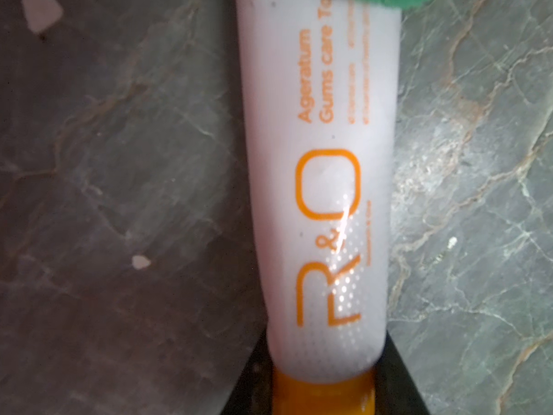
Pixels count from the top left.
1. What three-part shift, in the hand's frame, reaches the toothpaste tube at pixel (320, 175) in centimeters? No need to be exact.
left: 0 cm; up: 6 cm; back: 1 cm
